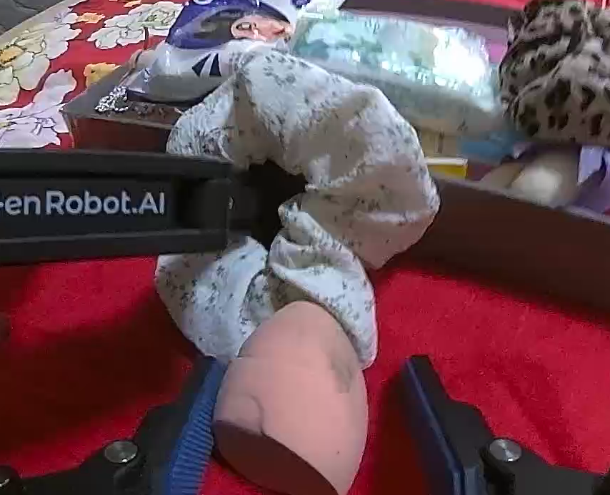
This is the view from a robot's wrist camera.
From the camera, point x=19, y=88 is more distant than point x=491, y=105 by 187 millimetres.
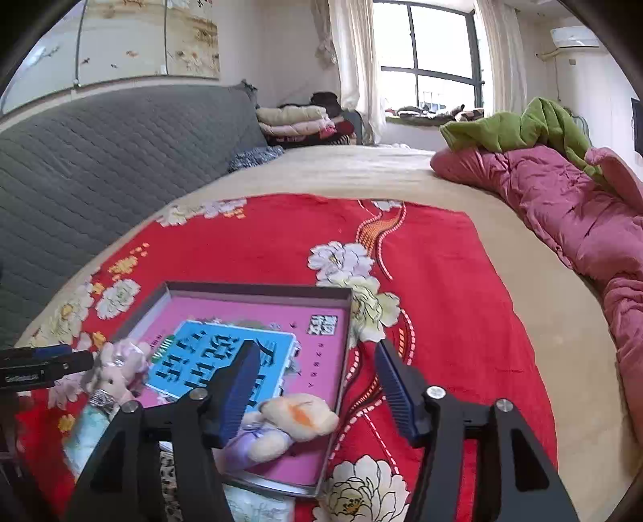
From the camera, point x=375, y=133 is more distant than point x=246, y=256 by 1663 millimetres.
